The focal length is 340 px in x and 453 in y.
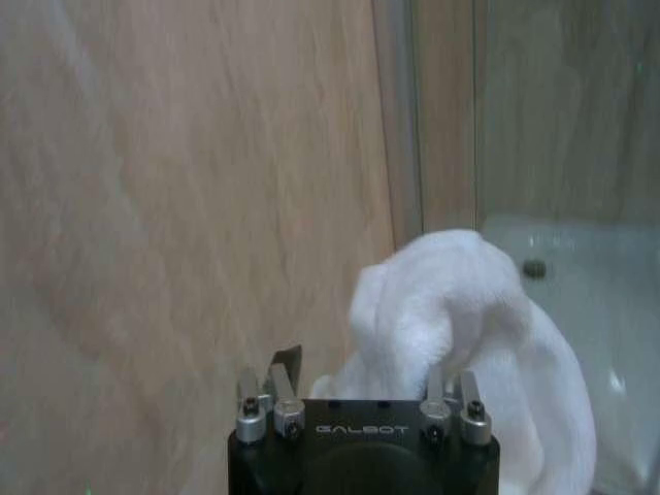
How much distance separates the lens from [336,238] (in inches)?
15.91

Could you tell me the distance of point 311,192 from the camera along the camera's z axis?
0.35 meters

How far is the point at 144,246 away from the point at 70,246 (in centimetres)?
4.0

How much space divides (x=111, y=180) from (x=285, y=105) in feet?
0.51

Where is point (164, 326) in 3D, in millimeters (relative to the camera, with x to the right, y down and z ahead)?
(-118, 39, 231)

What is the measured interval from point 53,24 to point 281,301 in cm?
22.3

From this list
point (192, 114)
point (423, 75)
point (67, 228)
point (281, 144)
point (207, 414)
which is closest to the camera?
point (67, 228)

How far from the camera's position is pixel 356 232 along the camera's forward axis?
44.4 cm

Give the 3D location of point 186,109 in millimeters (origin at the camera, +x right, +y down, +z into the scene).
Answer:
(-101, -72, 226)

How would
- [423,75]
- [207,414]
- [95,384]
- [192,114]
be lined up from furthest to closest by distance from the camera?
[423,75] > [207,414] > [192,114] > [95,384]

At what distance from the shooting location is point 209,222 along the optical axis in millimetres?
252

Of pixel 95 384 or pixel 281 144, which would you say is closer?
pixel 95 384

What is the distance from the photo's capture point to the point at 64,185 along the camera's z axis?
175mm

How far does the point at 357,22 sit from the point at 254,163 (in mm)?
202

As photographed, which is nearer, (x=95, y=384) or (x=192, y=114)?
(x=95, y=384)

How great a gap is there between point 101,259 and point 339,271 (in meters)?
0.27

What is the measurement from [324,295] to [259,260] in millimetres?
116

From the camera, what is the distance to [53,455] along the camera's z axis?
0.18 meters

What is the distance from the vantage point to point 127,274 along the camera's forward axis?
0.21 m

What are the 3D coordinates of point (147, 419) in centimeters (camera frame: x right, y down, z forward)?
(-12.8, 8.7, 22.8)

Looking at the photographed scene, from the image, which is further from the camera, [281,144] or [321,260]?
[321,260]

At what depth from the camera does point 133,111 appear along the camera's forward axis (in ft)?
0.65

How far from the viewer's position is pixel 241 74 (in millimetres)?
261
